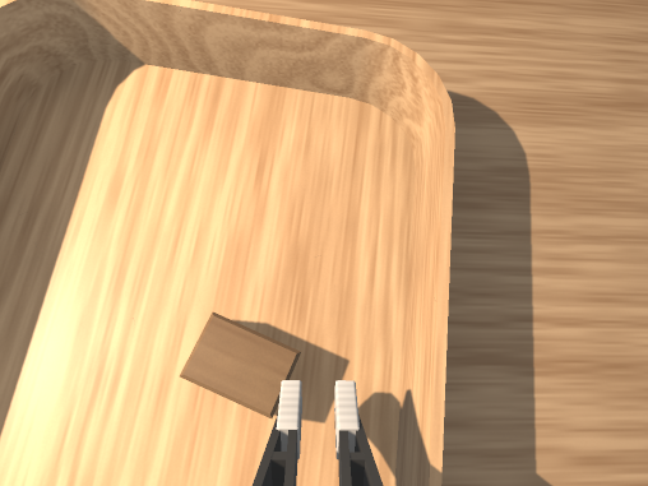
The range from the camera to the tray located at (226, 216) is 0.191 meters.
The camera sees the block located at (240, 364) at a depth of 0.154 meters.
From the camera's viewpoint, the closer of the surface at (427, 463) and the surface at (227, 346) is the surface at (427, 463).
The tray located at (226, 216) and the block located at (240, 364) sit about 0.066 meters from each other.
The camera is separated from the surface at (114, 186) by 0.190 meters.
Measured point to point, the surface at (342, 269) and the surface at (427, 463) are 0.081 meters apart.
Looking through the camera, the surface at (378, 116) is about 0.213 meters away.
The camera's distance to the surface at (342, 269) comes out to 0.188 meters.
